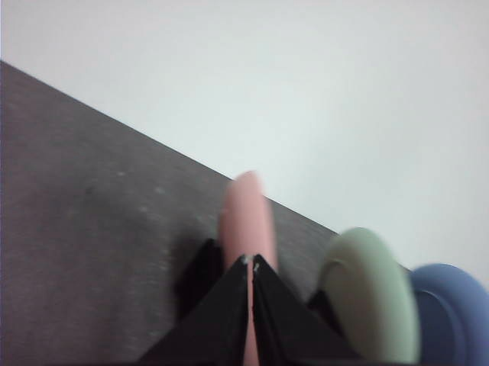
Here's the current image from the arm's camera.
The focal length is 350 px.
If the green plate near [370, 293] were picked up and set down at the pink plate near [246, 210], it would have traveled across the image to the left.
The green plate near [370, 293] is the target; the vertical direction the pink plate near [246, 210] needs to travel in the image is down.
